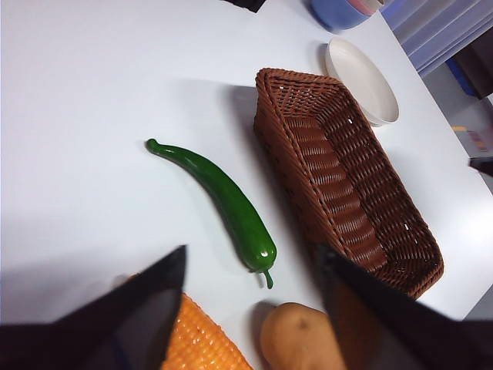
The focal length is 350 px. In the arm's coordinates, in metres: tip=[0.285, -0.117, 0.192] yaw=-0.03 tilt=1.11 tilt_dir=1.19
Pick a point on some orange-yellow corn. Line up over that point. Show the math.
Orange-yellow corn: pixel (201, 346)
Where the gripper would land: (109, 357)
Offset right in the image: about 0.043 m
Offset up in the image: about 0.002 m
Image right, in the arm's axes = (cos(yaw), sin(yaw)) = (cos(-0.03), sin(-0.03)) = (1.000, -0.030)
Image up, in the arm's axes = (-sin(yaw), cos(yaw)) = (0.030, 1.000)
Move = offset right * image right + offset up * image up = 0.043 * (1.000, -0.030) + 0.002 * (0.030, 1.000) = (0.043, 0.001) m
Target = tip + move = (0.285, -0.117) + (0.043, 0.001) = (0.328, -0.116) m
Distance to move = sqrt(0.043^2 + 0.001^2) = 0.043 m
Already lined up (within 0.02 m)? 0.043 >= 0.02, so no
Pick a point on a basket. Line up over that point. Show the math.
Basket: pixel (353, 206)
Where the gripper would land: (109, 357)
Offset right in the image: about 0.266 m
Offset up in the image: about 0.208 m
Image right, in the arm's axes = (cos(yaw), sin(yaw)) = (cos(-0.03), sin(-0.03)) = (1.000, -0.030)
Image up, in the arm's axes = (-sin(yaw), cos(yaw)) = (0.030, 1.000)
Move = offset right * image right + offset up * image up = 0.266 * (1.000, -0.030) + 0.208 * (0.030, 1.000) = (0.272, 0.200) m
Target = tip + move = (0.285, -0.117) + (0.272, 0.200) = (0.557, 0.083) m
Distance to move = sqrt(0.272^2 + 0.200^2) = 0.338 m
Already lined up (within 0.02 m)? 0.338 >= 0.02, so no
